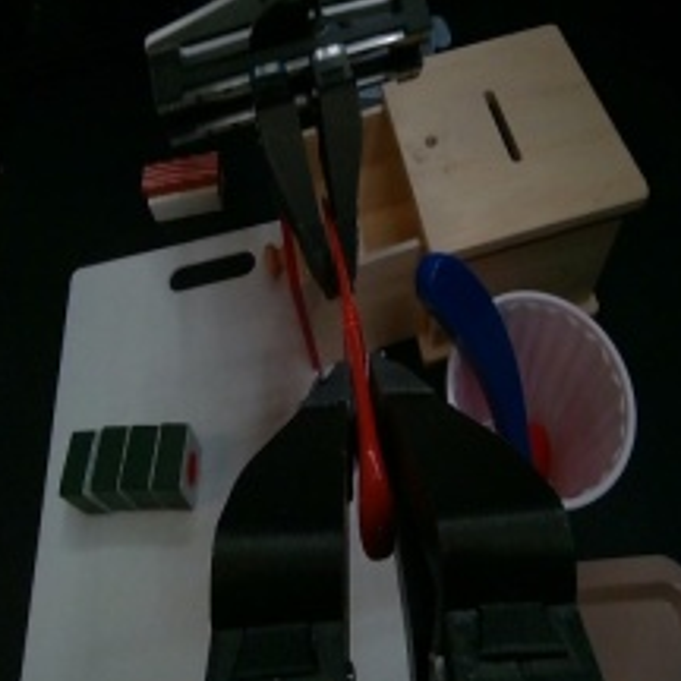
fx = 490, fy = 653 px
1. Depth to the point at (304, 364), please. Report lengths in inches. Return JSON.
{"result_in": 15.7}
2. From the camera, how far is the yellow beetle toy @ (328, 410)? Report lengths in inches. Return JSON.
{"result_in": null}
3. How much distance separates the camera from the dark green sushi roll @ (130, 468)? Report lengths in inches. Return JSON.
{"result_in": 13.4}
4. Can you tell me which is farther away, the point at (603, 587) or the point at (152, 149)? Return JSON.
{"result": "point at (152, 149)"}
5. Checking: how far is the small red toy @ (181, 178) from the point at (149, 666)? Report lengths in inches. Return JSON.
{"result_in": 12.4}
